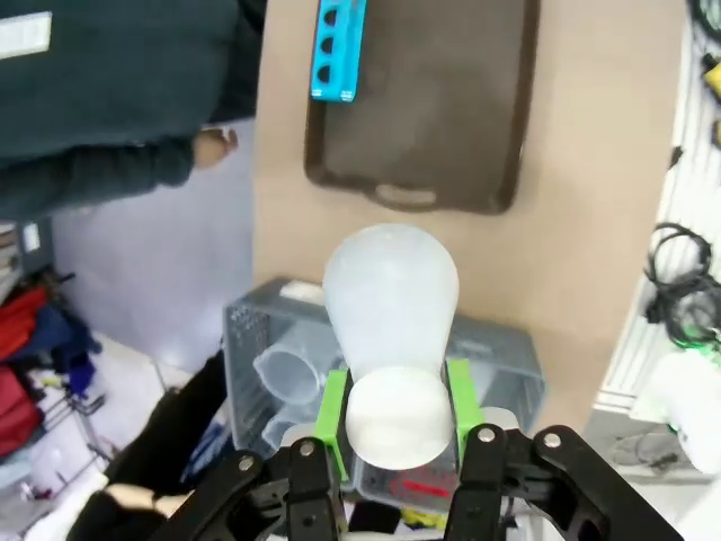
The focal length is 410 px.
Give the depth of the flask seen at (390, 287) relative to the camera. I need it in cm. ~18.6 cm
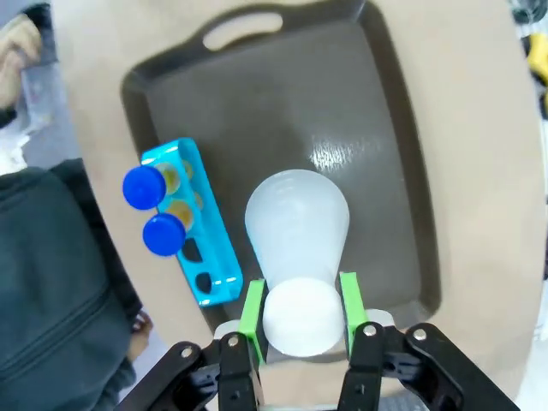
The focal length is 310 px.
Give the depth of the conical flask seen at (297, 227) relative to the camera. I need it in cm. ~18.2 cm
